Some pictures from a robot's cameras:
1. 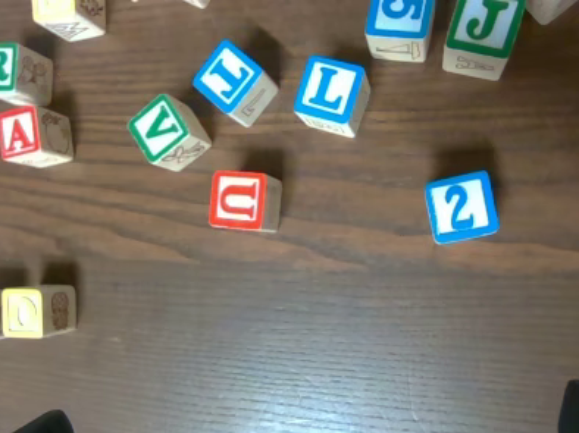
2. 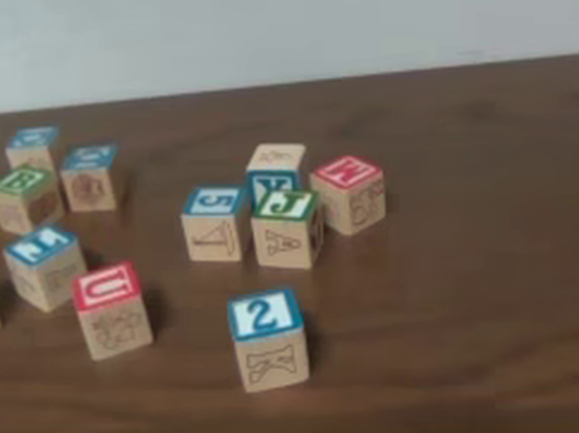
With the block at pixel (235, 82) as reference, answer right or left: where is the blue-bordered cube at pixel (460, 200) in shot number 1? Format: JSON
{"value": "right"}
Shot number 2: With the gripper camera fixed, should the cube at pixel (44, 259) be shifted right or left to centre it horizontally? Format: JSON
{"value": "right"}
